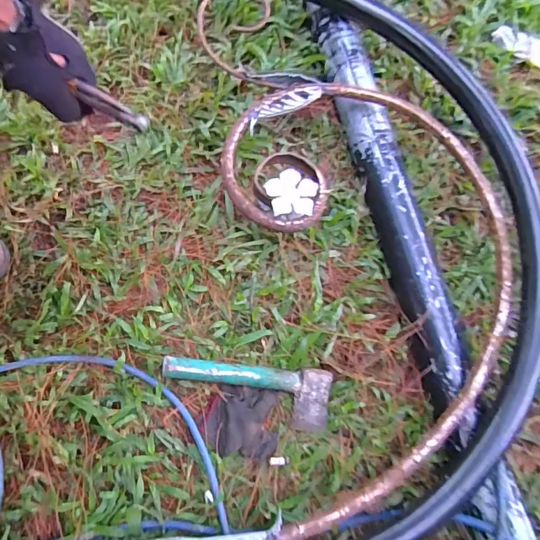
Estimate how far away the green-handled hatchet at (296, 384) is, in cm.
70.4
